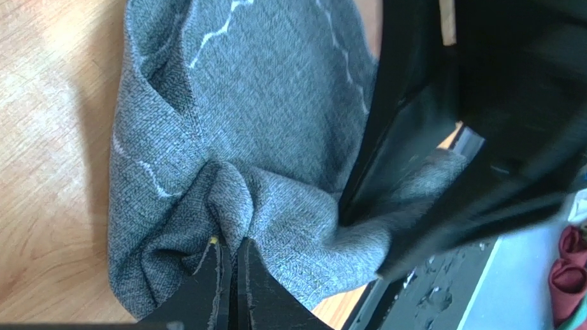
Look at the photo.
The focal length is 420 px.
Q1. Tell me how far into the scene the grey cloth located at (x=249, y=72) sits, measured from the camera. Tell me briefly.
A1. Around 17.7 cm.

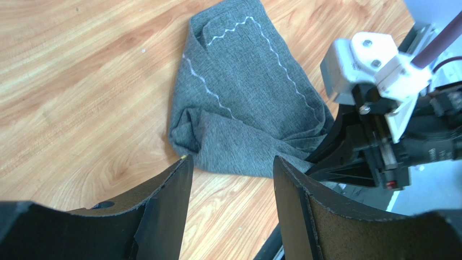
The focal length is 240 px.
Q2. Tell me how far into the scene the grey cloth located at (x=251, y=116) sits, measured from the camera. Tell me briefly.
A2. Around 28.9 cm.

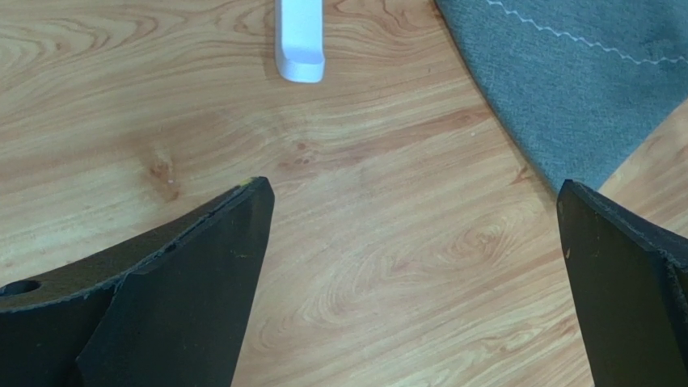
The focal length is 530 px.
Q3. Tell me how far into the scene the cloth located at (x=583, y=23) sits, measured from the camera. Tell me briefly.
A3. Around 51.6 cm.

